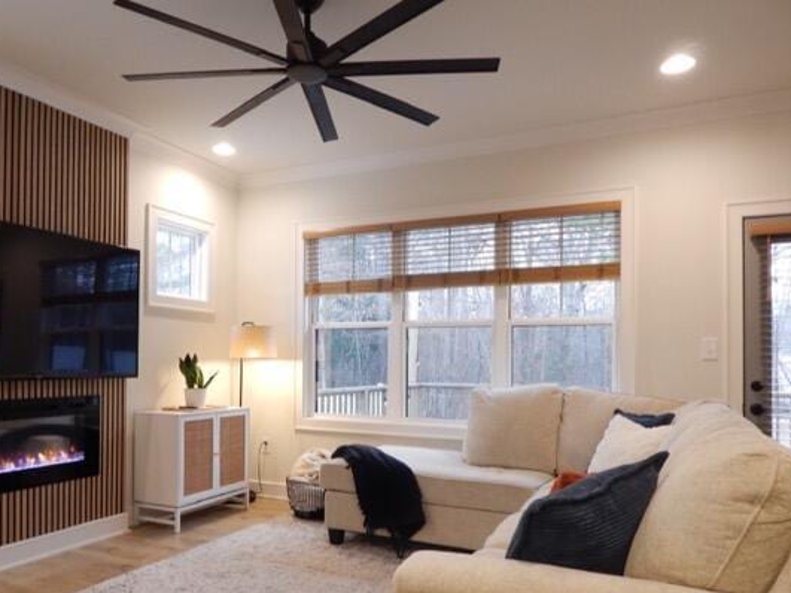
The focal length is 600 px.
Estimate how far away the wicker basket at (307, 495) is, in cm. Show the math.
Opposite edges: (304, 480), (304, 519)
Real span ≈ 27.7 cm
Span in pixels = 519 - 480 = 39 px
Depth = focal length * real span / span in pixels = 600 * 27.7 / 39 = 426.2 cm
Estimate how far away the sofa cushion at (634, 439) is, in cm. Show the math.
Opposite edges: (592, 455), (672, 433)
Real span ≈ 32.0 cm
Span in pixels = sqrt((672 - 592)^2 + (455 - 433)^2) = 83 px
Depth = focal length * real span / span in pixels = 600 * 32.0 / 83 = 231.3 cm
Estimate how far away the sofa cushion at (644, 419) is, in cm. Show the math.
Opposite edges: (613, 414), (674, 418)
Real span ≈ 30.4 cm
Span in pixels = sqrt((674 - 613)^2 + (418 - 414)^2) = 61 px
Depth = focal length * real span / span in pixels = 600 * 30.4 / 61 = 299.0 cm
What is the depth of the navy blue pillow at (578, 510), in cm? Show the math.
Opposite edges: (506, 557), (667, 452)
Real span ≈ 41.6 cm
Span in pixels = sqrt((667 - 506)^2 + (557 - 452)^2) = 192 px
Depth = focal length * real span / span in pixels = 600 * 41.6 / 192 = 130.0 cm
